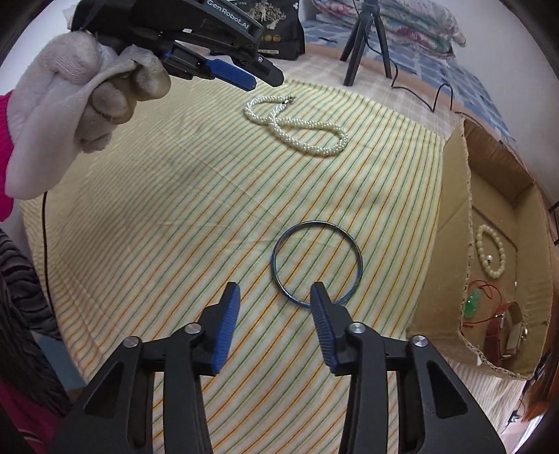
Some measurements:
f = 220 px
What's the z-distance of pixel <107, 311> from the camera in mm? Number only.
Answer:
146
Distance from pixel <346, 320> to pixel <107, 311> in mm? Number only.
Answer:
201
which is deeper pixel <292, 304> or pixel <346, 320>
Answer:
pixel <292, 304>
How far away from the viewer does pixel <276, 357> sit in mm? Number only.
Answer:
132
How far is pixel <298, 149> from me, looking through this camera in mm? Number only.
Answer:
207
